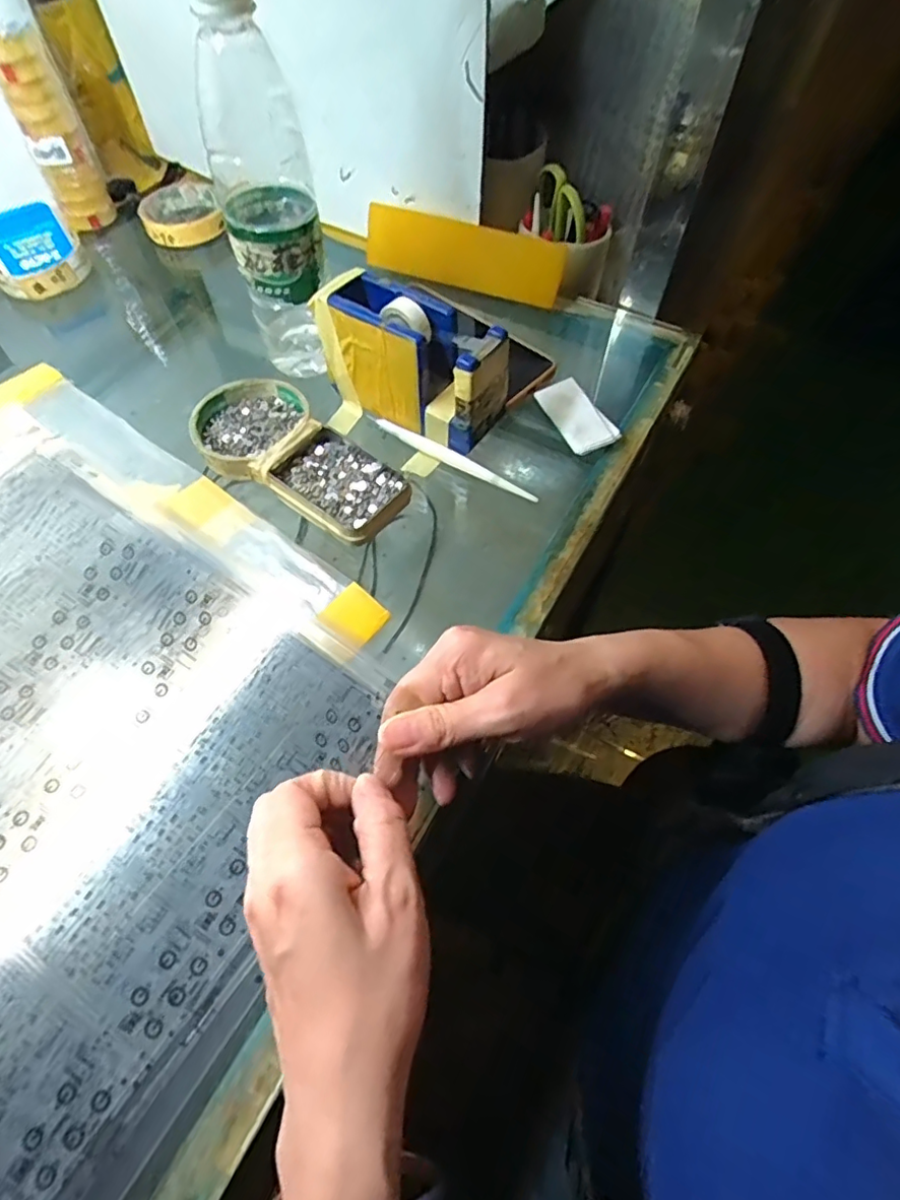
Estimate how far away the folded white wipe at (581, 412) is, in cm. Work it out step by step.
Opposite edges: (554, 383), (602, 448)
Actual size ≈ 6.1 cm
Size in the image = √((602 − 554)² + (448 − 383)²) = 81 px
Focal length ≈ 570 px
Distance = focal length × actual size / size in the image = 570 × 6.1 / 81 = 42.9 cm
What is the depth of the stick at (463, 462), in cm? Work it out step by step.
Opposite edges: (374, 420), (537, 502)
Actual size ≈ 13.0 cm
Size in the image = √((537 − 374)² + (502 − 420)²) = 182 px
Distance = focal length × actual size / size in the image = 570 × 13.0 / 182 = 40.7 cm
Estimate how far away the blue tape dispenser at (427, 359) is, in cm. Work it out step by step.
Opposite edges: (312, 311), (508, 391)
Actual size ≈ 14.8 cm
Size in the image = √((508 − 312)² + (391 − 311)²) = 212 px
Distance = focal length × actual size / size in the image = 570 × 14.8 / 212 = 39.8 cm
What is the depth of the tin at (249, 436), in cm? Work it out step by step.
Opposite edges: (287, 382), (209, 467)
Actual size ≈ 8.3 cm
Size in the image = √((287 − 209)² + (467 − 382)²) = 115 px
Distance = focal length × actual size / size in the image = 570 × 8.3 / 115 = 41.1 cm
